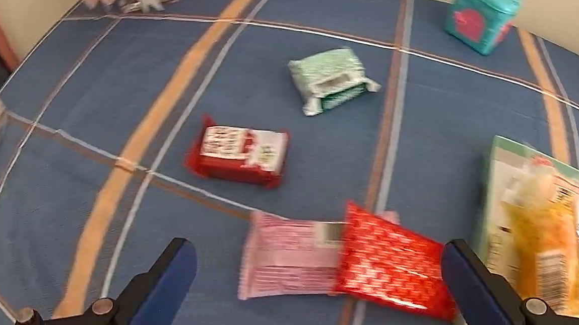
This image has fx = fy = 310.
- Moving the teal toy box seen at (484, 6) horizontally to reach the small red biscuit packet seen at (230, 153): right or left?
- Left.
- In image coordinates, is the pale green packet seen at (330, 78) located right or left of the small red biscuit packet seen at (230, 153)?
- Right.
- Vertical direction only, in the image: which way is the small red biscuit packet seen at (230, 153) from the teal toy box seen at (484, 6), up or down?
- Down.
